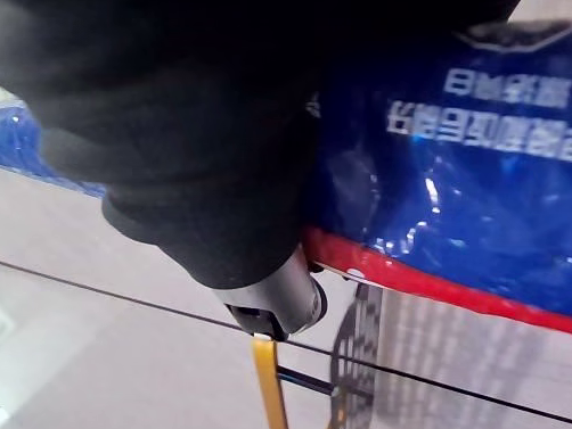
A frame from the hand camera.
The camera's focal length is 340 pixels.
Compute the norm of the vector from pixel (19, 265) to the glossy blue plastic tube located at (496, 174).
70 centimetres

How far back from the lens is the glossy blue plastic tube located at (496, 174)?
7 centimetres

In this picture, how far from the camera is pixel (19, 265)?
58 centimetres

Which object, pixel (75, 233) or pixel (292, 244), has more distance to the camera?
pixel (75, 233)

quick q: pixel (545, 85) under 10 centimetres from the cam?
yep

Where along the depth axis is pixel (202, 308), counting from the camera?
43 centimetres

